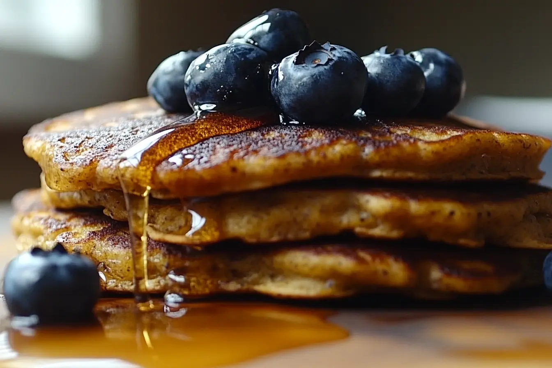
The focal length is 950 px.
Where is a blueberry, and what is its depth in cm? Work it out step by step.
Location: (319, 83)
Endpoints: (270, 92), (367, 75)
Apparent size = √((367 − 270)² + (92 − 75)²) = 98 px
Physical size ≈ 1.7 cm
Distance = focal length × physical size ÷ apparent size = 950 × 1.7 ÷ 98 = 16.5 cm
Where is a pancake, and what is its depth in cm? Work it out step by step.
Location: (279, 260)
Endpoints: (20, 240), (541, 279)
Apparent size = √((541 − 20)² + (279 − 240)²) = 522 px
Physical size ≈ 9.0 cm
Distance = focal length × physical size ÷ apparent size = 950 × 9.0 ÷ 522 = 16.4 cm
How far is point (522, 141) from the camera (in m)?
0.170
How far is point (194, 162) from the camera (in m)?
0.159
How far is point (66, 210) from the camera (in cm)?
18.8
